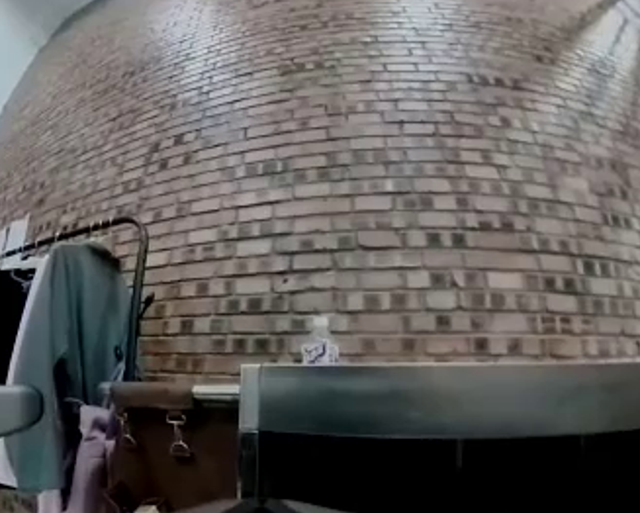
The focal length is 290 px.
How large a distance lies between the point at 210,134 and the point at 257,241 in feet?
1.796

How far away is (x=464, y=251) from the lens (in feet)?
2.760

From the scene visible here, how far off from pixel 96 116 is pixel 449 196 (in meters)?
1.733

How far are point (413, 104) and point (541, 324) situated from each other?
830 mm

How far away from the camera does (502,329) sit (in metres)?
0.742

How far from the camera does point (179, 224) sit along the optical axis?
38.66 inches

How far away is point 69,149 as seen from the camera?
1.309 metres

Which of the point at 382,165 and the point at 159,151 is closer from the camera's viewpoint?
the point at 382,165

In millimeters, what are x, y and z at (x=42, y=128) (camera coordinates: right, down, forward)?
(-1736, -1006, 1501)

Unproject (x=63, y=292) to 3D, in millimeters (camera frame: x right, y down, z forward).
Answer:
(-528, 41, 484)

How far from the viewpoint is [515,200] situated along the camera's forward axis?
2.954 feet

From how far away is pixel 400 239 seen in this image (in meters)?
0.871

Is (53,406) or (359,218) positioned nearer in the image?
(53,406)

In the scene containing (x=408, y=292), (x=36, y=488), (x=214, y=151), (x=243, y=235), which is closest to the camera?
(x=36, y=488)

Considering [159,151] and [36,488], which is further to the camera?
[159,151]

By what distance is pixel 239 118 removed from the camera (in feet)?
3.780

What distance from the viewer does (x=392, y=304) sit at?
79.5 cm

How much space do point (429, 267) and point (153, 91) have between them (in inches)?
59.08

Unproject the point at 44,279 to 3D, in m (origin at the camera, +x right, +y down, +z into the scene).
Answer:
(-0.544, 0.006, 0.450)

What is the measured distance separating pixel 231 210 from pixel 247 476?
0.844 m

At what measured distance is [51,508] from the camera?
1.094 ft

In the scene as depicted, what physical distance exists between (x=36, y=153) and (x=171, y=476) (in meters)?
2.121

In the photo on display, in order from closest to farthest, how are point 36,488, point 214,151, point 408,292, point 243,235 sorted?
point 36,488 → point 408,292 → point 243,235 → point 214,151
